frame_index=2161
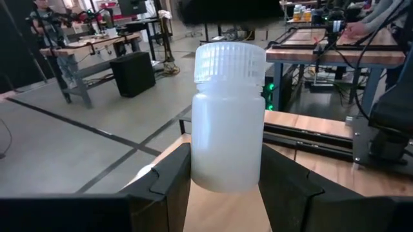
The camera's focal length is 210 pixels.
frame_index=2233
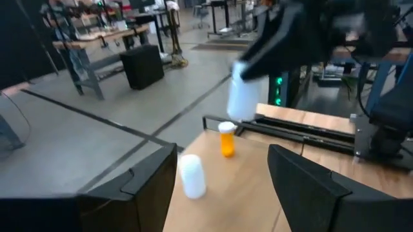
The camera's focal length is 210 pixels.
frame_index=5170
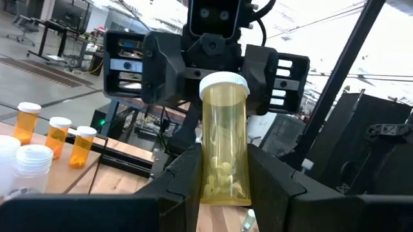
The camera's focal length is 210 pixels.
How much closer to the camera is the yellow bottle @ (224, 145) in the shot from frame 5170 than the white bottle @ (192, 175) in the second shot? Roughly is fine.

192 millimetres

